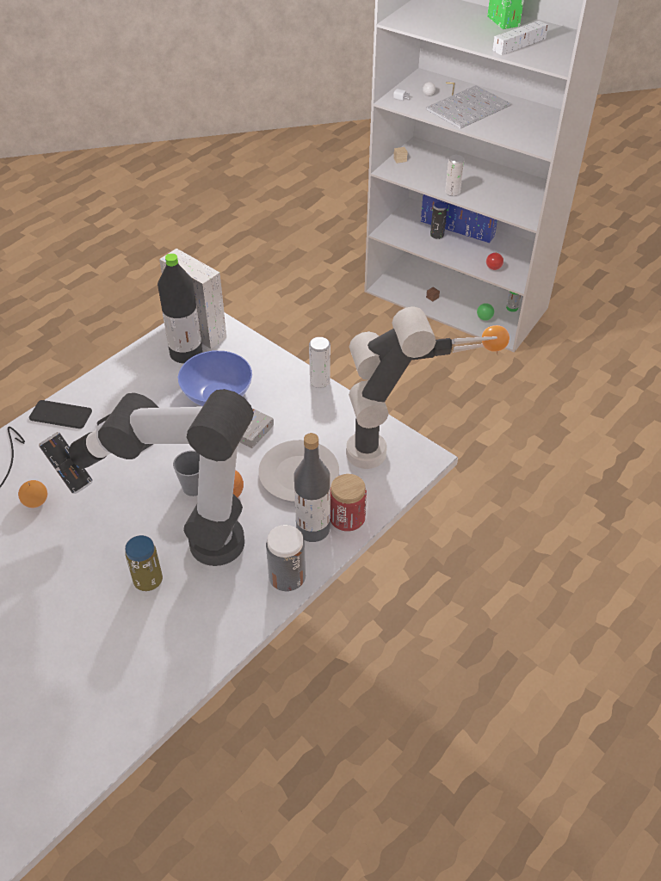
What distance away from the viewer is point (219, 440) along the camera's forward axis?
5.436 ft

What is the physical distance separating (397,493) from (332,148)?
108.39 inches

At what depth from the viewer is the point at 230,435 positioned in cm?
165.7

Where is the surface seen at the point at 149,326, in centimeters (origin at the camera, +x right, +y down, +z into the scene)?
(-70.0, -44.1, 351.5)

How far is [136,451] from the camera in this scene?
1815mm

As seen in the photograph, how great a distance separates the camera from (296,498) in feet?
6.354

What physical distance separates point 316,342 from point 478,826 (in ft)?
4.149

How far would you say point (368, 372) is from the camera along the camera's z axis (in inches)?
79.07

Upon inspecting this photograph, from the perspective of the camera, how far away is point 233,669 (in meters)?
1.814

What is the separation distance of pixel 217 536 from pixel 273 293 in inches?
75.73

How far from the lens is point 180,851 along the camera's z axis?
7.262ft

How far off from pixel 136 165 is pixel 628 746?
3.300 m

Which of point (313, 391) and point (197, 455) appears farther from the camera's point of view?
point (313, 391)

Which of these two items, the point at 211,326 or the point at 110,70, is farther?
the point at 110,70

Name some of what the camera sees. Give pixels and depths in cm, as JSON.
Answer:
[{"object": "can", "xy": [59, 456], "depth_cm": 196.4}, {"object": "jar", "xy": [143, 563], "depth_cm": 185.4}]

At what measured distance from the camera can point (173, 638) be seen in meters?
1.858

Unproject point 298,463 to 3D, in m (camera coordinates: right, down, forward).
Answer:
(-0.077, 0.054, 2.170)

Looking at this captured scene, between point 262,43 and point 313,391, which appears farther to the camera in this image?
point 262,43
